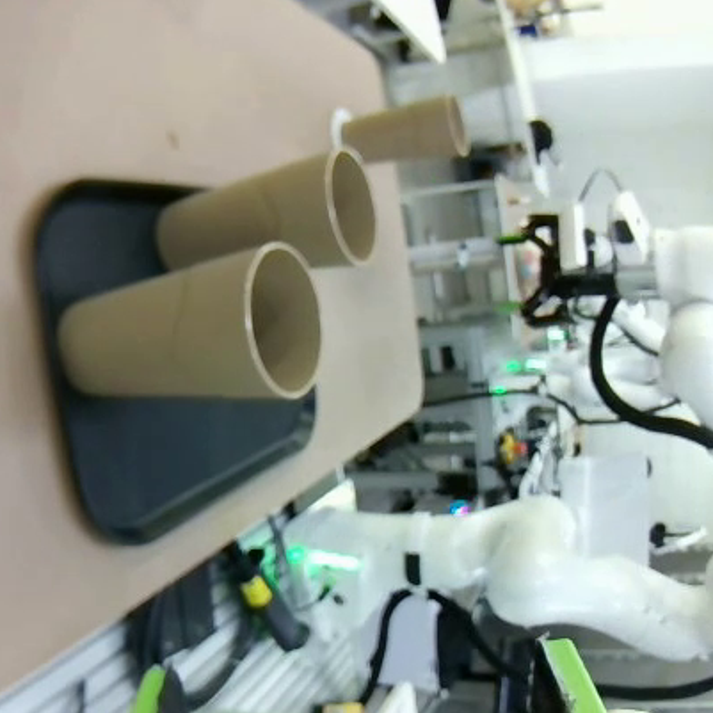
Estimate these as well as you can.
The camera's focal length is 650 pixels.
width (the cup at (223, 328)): 7.3 cm
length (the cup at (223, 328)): 16.6 cm
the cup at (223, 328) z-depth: 32.3 cm
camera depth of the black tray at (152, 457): 48.5 cm
